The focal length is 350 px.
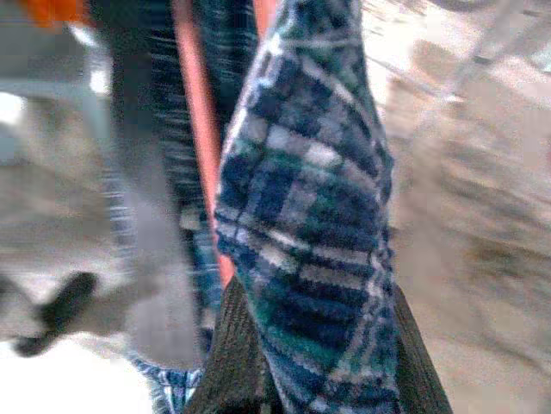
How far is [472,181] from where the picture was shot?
1.004 metres

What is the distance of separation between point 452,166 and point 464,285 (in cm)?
34.0

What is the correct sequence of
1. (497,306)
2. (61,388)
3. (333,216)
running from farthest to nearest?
(497,306), (61,388), (333,216)

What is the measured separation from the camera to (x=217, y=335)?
0.066 m

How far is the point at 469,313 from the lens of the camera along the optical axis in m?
0.871

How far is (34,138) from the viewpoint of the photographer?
88.3 centimetres

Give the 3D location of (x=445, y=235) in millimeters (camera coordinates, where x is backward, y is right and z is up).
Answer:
(-930, 453, -86)

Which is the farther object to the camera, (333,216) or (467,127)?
(467,127)

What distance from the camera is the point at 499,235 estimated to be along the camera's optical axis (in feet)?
3.137

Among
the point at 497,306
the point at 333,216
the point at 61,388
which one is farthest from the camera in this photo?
the point at 497,306

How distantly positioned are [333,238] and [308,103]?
0.023 metres

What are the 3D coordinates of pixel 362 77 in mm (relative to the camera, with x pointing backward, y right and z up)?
(-61, 15, 22)

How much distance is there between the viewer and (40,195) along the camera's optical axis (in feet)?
2.776

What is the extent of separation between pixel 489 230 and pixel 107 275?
3.233 ft

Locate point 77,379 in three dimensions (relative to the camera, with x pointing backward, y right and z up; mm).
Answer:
(-701, -398, -353)

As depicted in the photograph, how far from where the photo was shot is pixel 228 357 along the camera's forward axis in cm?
6.1

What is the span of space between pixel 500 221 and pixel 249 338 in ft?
3.638

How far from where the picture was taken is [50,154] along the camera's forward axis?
2.874 ft

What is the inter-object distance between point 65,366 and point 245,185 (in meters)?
0.840

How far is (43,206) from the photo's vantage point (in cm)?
83.9

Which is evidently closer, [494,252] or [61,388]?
[61,388]

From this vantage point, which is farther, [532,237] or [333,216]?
[532,237]
